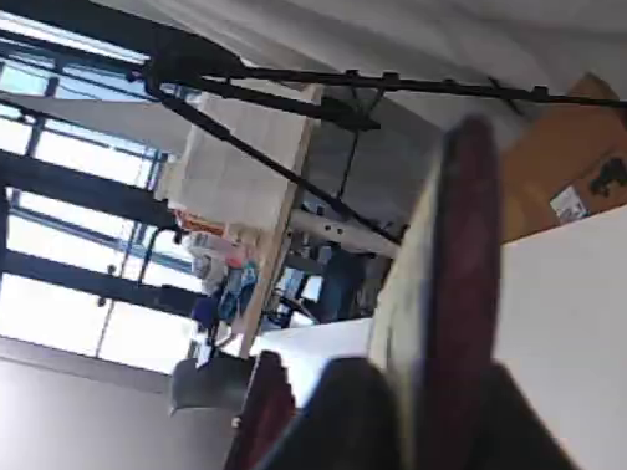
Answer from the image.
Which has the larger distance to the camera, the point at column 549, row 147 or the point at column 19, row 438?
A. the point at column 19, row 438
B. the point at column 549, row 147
A
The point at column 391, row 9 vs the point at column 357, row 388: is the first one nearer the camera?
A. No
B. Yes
A
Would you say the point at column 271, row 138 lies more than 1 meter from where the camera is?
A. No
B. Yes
B
